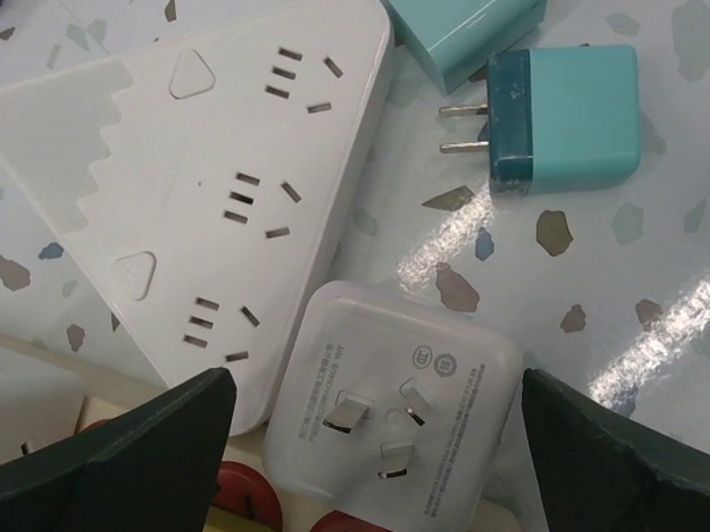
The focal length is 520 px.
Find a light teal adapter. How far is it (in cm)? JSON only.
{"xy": [562, 110], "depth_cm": 15.4}
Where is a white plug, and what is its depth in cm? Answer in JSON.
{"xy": [398, 392], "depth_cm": 12.5}
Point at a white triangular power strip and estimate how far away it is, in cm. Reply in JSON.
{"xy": [191, 164], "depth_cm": 16.3}
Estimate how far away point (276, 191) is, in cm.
16.3
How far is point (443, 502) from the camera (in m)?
0.124
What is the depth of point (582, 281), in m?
0.177
